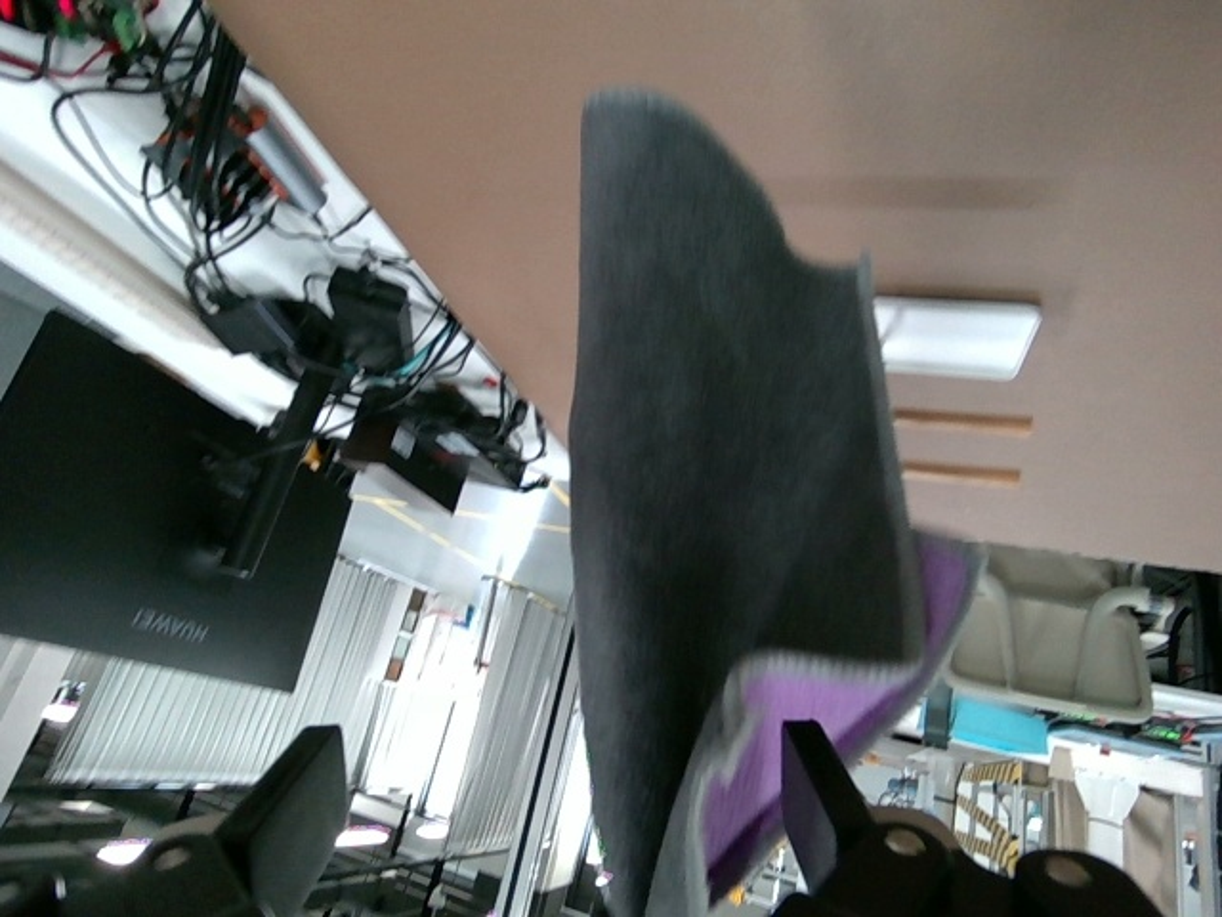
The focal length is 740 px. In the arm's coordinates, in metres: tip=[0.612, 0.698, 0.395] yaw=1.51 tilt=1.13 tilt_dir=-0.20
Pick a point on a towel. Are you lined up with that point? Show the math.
Towel: at (726, 480)
Going straight down, the gripper lands at: (626, 506)
Gap right in the picture ≈ 0.022 m
Gap up in the picture ≈ -0.003 m
Picture right, in the arm's axes = (cos(yaw), sin(yaw)) = (cos(1.51), sin(1.51)) = (0.061, 0.998)
Picture up, in the arm's axes = (-sin(yaw), cos(yaw)) = (-0.998, 0.061)
Move = gap right · picture right + gap up · picture up = 0.022 · (0.061, 0.998) + (-0.003) · (-0.998, 0.061) = (0.004, 0.022) m
Goal = tip + move = (0.612, 0.698) + (0.004, 0.022) = (0.616, 0.720) m
Distance to move = √(0.004² + 0.022²) = 0.022 m
Lined up (within 0.02 m)? 0.022 ≥ 0.02, so no
